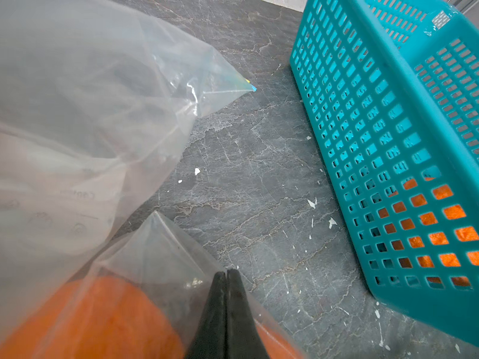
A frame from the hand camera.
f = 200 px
Along where the gripper points, the separation between its tips and the teal basket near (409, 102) is 61 mm.
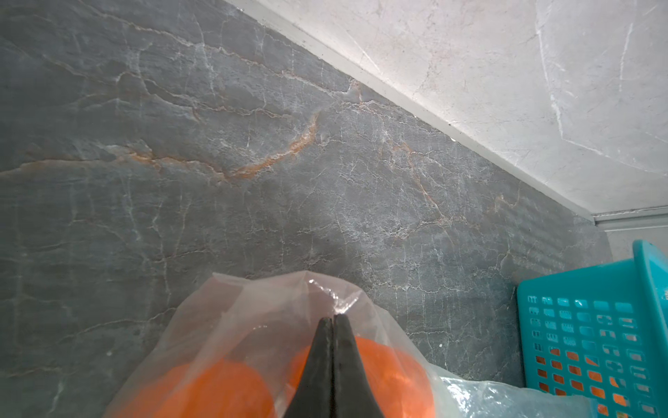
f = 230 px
Along where the gripper points, the separation between its tips and the teal basket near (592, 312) is 80 mm.
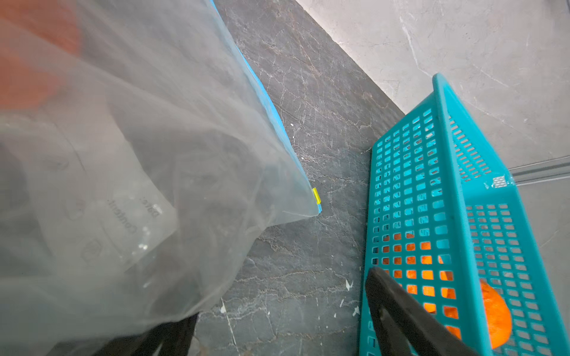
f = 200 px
Along where the gripper points, the separation between its tips and the teal basket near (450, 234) is 50 mm.
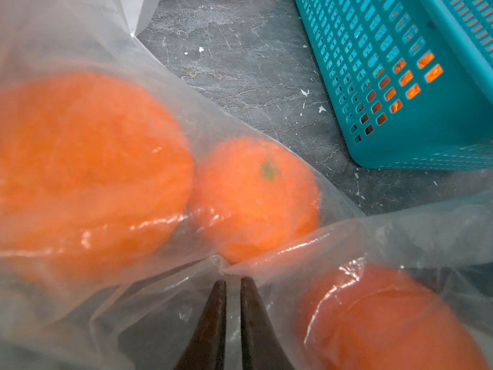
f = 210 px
Along where the gripper points, the separation between its tips and the teal basket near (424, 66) is 79 mm.
